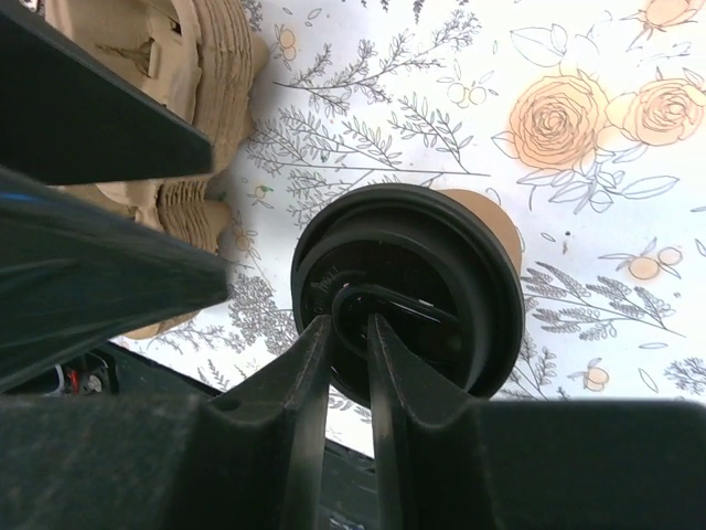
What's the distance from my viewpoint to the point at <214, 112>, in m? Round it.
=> 0.21 metres
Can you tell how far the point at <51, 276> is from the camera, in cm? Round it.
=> 9 centimetres
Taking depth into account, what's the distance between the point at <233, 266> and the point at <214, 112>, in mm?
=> 135 millimetres
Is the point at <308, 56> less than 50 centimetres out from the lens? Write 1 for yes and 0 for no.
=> 1
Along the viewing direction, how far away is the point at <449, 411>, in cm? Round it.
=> 7 centimetres
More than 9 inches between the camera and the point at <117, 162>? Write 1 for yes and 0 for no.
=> 0
